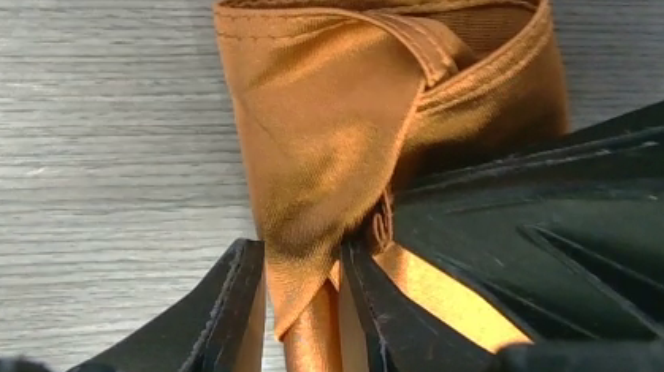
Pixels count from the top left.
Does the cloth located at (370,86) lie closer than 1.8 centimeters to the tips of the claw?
no
